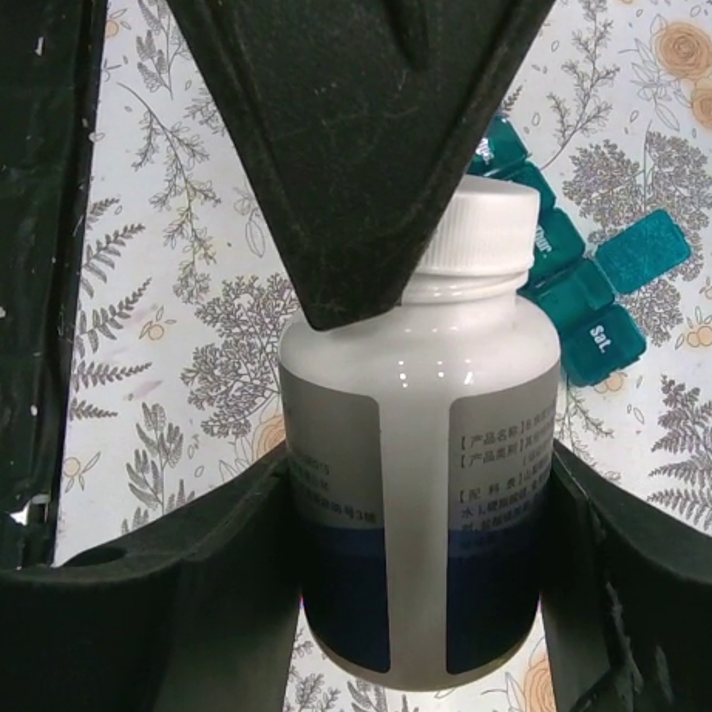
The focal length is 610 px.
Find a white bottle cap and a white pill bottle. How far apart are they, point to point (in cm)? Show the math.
White bottle cap: pixel (484, 235), depth ≈ 8.8 cm
White pill bottle: pixel (419, 406), depth ≈ 9.0 cm
Gap in the image plane ≈ 2.7 cm
Depth gap = 9.0 − 8.8 = 0.2 cm
Total distance = √(gap in the image plane² + depth gap²) = √(2.7² + 0.2²) = 2.7 cm
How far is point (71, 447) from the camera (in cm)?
28.0
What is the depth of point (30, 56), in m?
0.32
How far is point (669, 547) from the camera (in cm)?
7.8
